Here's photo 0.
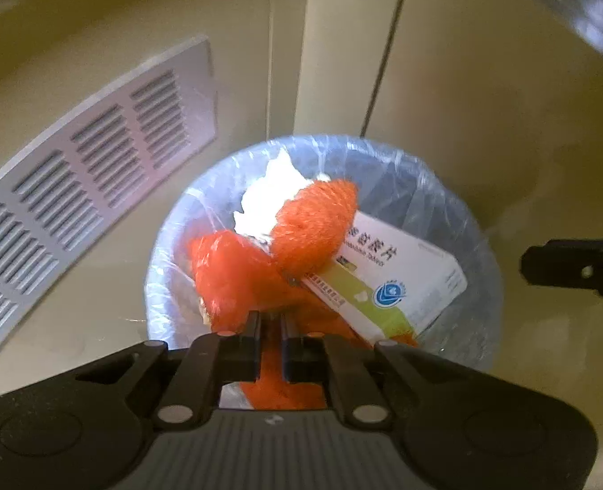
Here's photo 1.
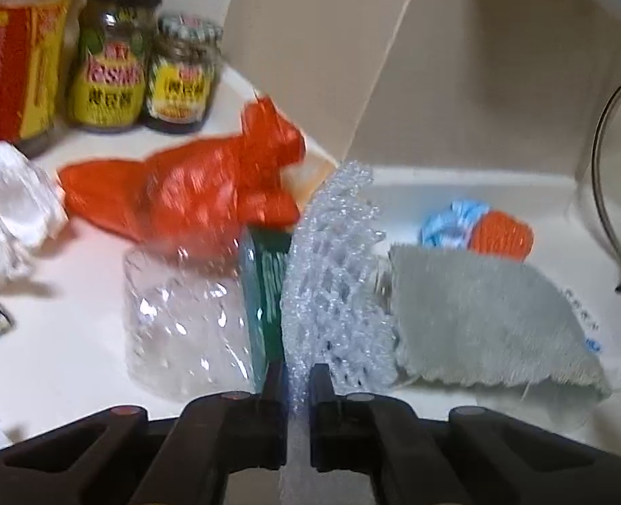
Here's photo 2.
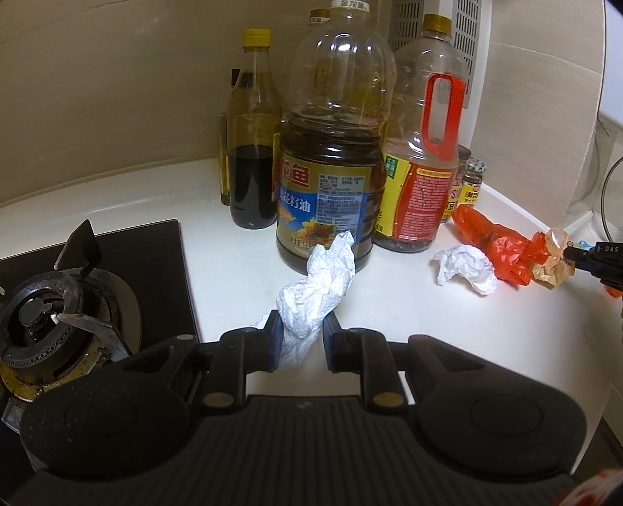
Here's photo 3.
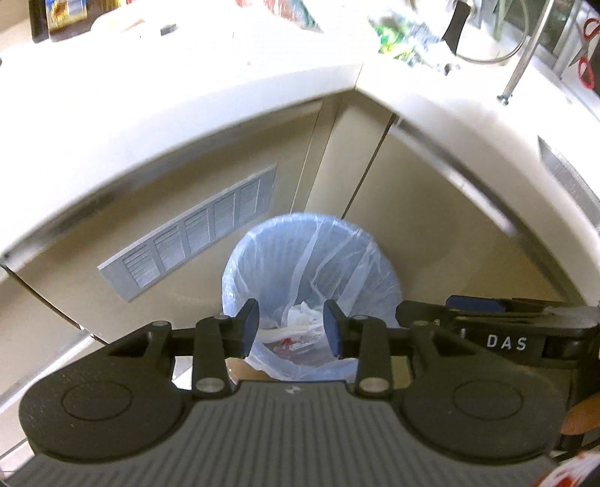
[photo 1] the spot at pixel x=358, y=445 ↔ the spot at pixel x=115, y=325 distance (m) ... 0.183
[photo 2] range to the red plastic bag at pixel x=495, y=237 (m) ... 0.320
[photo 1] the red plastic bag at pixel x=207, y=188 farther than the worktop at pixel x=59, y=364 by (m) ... 0.037
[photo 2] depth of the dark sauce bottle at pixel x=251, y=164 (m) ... 0.331
